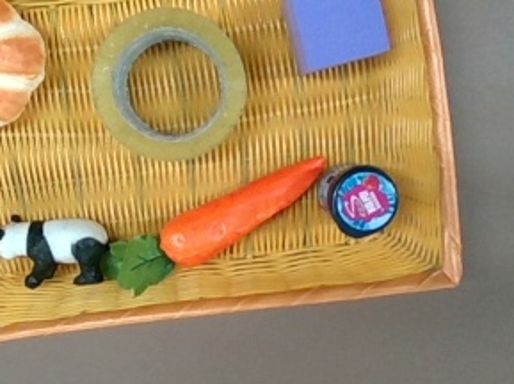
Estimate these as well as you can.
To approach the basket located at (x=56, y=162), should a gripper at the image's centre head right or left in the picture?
left
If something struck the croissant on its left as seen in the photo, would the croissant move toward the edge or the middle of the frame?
the middle
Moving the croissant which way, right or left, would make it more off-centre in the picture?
left
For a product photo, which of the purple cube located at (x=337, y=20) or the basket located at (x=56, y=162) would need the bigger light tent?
the basket
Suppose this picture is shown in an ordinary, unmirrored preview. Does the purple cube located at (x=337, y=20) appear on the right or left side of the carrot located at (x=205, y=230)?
right
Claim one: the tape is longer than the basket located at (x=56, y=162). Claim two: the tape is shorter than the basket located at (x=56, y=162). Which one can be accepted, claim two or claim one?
claim two
